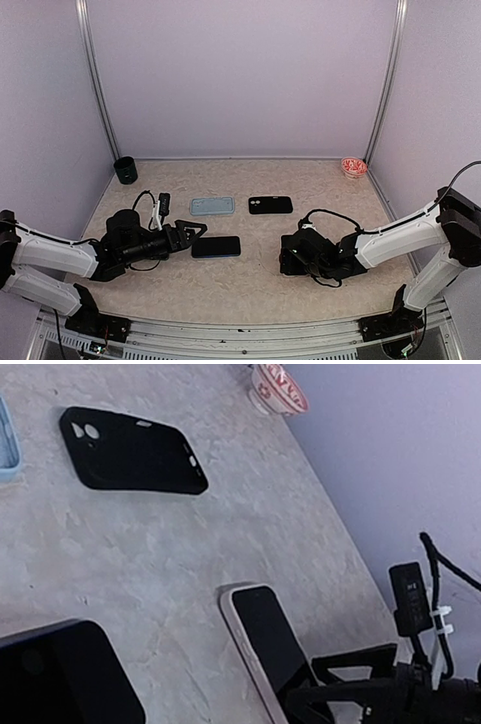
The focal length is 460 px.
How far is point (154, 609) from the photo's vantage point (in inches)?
12.18

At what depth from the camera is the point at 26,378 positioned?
32.3 centimetres

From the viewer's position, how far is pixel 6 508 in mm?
253

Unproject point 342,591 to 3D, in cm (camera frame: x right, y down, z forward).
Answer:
(13.5, 6.2, 59.2)

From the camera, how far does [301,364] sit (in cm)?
86.3

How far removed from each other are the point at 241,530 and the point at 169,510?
102 millimetres

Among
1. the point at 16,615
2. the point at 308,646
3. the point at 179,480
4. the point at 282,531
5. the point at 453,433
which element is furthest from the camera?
the point at 453,433

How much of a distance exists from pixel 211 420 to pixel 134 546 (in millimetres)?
278

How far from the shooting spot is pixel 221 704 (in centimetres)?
30.8

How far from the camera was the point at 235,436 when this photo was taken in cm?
58.2

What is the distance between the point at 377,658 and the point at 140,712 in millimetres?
224

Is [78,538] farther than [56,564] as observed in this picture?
Yes

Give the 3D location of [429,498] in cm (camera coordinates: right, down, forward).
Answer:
(32.4, -8.1, 73.9)

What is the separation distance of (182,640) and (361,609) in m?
0.360

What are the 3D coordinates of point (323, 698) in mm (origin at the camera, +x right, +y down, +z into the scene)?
(59, 110, 310)

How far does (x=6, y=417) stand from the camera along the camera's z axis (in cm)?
27.4

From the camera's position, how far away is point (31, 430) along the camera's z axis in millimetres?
301

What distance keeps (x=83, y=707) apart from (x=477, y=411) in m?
0.743

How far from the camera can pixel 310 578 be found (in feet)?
1.753

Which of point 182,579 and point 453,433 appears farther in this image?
point 453,433

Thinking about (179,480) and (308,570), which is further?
(308,570)

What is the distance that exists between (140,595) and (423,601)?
20.2 cm

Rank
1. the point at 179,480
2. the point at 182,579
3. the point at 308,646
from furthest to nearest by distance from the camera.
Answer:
the point at 308,646 → the point at 179,480 → the point at 182,579
